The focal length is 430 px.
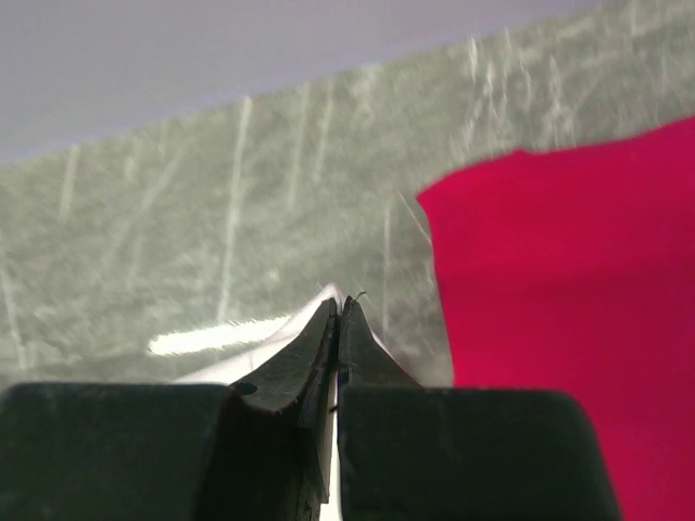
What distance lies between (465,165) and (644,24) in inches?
5.47

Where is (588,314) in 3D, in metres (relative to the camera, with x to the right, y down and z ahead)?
(0.125, 0.030, 0.228)

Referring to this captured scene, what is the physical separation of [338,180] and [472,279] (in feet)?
0.374

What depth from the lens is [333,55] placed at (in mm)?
290

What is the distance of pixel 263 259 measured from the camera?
0.298 m

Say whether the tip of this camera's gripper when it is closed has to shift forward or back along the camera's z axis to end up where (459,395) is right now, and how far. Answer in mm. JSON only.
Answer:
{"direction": "back", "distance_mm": 116}

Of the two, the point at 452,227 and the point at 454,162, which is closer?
the point at 452,227

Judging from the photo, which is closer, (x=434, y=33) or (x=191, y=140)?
(x=434, y=33)

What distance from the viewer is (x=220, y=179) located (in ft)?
1.017

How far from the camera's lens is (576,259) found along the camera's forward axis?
0.231m

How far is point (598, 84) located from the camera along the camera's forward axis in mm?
264

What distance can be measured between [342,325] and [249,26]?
0.273 meters

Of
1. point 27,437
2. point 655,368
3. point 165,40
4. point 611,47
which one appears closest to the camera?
point 27,437

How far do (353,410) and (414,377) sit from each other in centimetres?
24.9

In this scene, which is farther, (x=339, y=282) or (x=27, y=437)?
(x=339, y=282)

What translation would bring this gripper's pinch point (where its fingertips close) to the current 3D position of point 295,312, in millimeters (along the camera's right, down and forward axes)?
(-35, 18, 140)

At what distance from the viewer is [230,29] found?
1.008ft

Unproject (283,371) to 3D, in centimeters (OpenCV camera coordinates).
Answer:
(-1.4, 2.3, 8.5)

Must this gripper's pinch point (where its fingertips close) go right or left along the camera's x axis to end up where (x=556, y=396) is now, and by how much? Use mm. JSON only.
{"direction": "right", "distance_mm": 21}

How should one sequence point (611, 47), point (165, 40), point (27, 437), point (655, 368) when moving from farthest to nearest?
point (165, 40), point (611, 47), point (655, 368), point (27, 437)

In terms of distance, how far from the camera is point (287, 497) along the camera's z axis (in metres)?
0.059

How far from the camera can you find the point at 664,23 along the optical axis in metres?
0.260

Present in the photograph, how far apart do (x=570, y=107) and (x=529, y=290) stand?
0.123 meters

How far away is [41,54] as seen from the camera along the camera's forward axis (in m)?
0.330

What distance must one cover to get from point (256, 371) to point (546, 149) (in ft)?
0.808

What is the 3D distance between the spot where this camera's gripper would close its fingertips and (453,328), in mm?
111

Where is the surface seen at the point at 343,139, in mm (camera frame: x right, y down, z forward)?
(-9, -82, 294)
